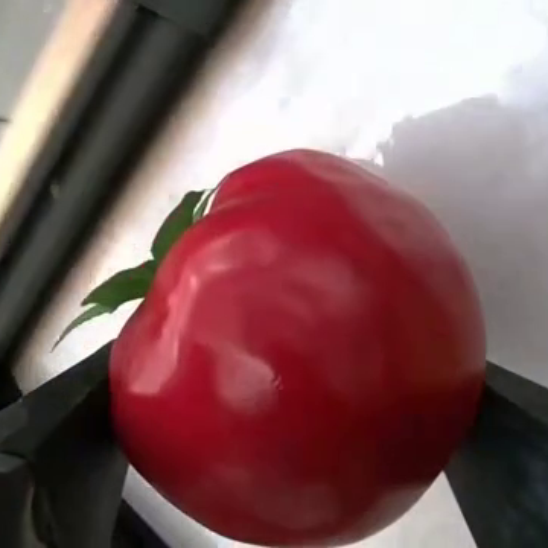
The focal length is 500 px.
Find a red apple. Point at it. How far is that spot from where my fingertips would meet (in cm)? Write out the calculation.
Where the fingertips would meet: at (280, 365), depth ≈ 11.0 cm
Red apple: at (299, 350), depth ≈ 6.5 cm
Ahead = object depth − fingertip depth = 6.5 − 11.0 = -4.5 cm
Right of the fingertips ≈ -0.2 cm
Down from the fingertips ≈ -1.0 cm
Straight-line distance = √(ahead² + right² + down²) = √((-4.5)² + (-0.2)² + (-1.0)²) = 4.6 cm
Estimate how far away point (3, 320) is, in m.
0.157
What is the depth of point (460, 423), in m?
0.076
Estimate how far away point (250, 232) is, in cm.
7.0
